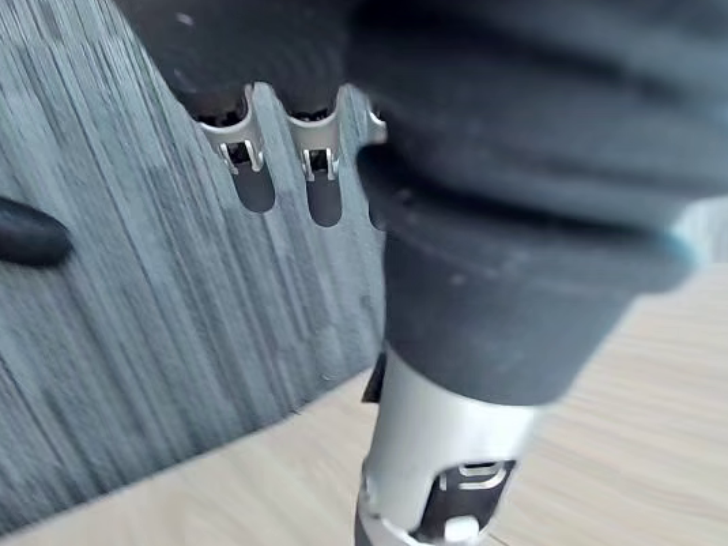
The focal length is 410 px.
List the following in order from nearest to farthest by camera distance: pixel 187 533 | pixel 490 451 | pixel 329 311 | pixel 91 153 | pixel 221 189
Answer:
pixel 490 451, pixel 187 533, pixel 91 153, pixel 221 189, pixel 329 311

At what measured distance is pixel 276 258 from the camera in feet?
2.276

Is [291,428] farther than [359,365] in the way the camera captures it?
No

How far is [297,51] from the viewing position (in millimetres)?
69

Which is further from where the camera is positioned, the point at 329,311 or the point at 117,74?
the point at 329,311

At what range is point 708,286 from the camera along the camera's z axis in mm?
685

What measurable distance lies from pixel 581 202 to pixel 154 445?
27.76 inches

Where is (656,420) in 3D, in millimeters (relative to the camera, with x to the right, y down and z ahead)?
(317, 159, 433)

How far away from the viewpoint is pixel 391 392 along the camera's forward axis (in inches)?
2.60

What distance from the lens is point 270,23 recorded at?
63 millimetres

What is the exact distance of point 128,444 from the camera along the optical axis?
0.586 m

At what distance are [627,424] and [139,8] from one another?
52.7 cm

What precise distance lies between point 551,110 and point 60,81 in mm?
633

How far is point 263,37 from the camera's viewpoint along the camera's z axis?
6.7cm

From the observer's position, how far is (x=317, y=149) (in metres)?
0.156

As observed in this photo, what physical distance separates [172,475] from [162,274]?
0.275 meters

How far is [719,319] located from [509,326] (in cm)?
74.0

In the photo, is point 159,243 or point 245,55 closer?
point 245,55

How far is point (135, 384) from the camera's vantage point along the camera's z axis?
0.587 metres

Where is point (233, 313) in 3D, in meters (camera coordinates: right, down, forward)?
(-0.208, 0.065, 0.661)

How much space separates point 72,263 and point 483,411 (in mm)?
612

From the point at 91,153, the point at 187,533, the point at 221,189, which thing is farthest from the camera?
the point at 221,189

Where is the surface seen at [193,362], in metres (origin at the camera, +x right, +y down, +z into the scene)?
(-0.260, 0.138, 0.633)
